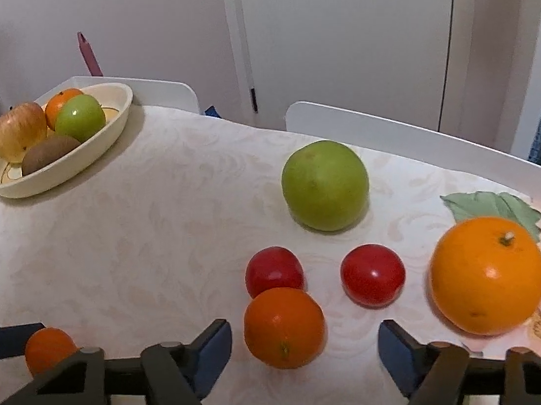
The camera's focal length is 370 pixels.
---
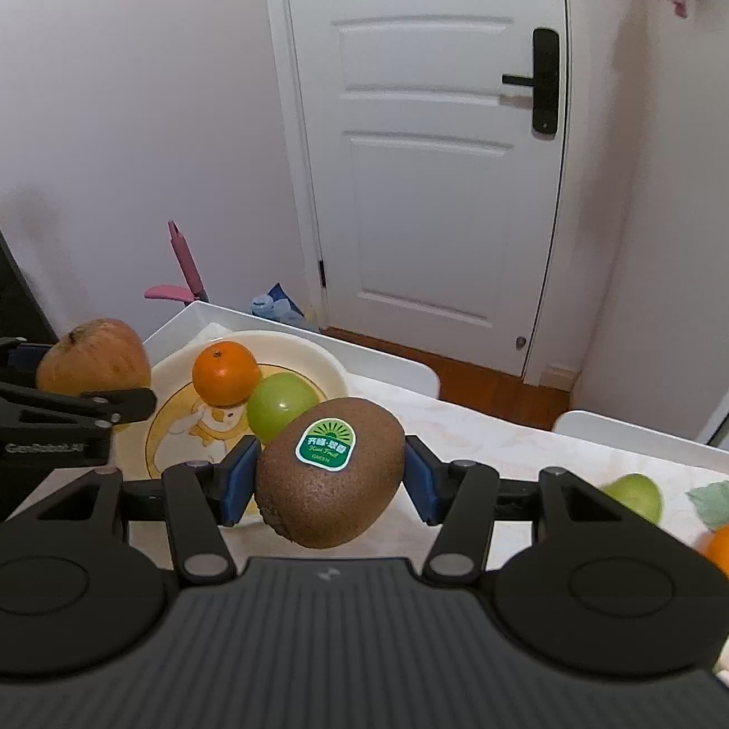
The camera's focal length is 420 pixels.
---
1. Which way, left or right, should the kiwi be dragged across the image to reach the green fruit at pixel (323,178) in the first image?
right
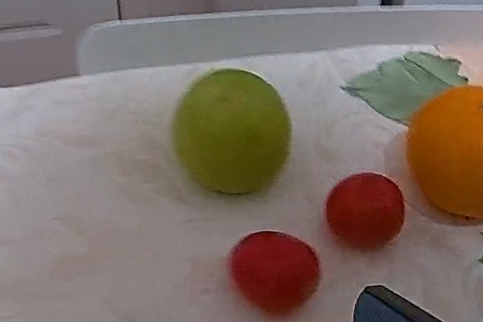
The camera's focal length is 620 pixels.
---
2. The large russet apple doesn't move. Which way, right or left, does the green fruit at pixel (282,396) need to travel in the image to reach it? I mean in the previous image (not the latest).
left
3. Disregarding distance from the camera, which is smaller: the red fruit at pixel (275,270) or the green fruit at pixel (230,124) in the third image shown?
red fruit
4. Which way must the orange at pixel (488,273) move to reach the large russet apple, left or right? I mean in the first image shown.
left
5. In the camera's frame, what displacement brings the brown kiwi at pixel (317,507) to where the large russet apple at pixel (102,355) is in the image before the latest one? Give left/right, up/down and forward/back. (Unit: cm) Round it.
12 left, 4 up and 9 forward
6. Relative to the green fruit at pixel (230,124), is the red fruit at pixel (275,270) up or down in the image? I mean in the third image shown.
down
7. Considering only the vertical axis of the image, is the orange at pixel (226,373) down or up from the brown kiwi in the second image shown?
up
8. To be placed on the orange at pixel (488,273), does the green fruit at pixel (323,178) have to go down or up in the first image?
down
